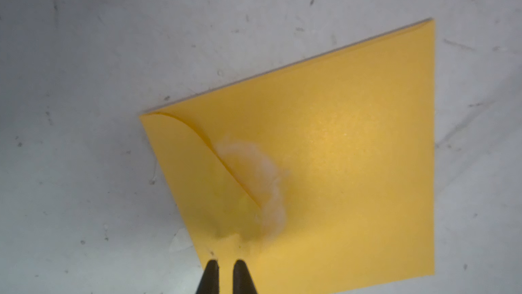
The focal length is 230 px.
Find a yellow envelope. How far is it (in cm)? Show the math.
Location: (296, 157)
Edges: (186, 226), (433, 146)
Size in the image = √((433 − 186)² + (226 − 146)²) = 260 px
True size ≈ 11.0 cm
Depth = focal length × true size ÷ size in the image = 230 × 11.0 ÷ 260 = 9.7 cm
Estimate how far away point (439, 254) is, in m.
0.11
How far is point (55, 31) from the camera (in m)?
0.08
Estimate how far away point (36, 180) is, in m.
0.10
